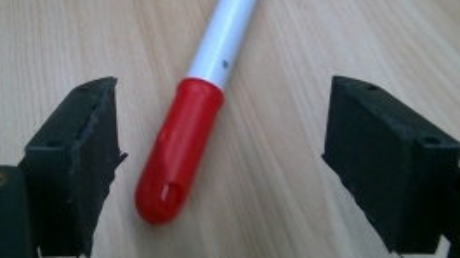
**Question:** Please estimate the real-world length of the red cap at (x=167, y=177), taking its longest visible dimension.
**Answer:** around 4.8 cm

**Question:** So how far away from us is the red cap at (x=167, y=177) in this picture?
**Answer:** around 11.4 cm

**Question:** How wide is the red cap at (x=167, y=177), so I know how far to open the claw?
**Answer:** around 1.5 cm

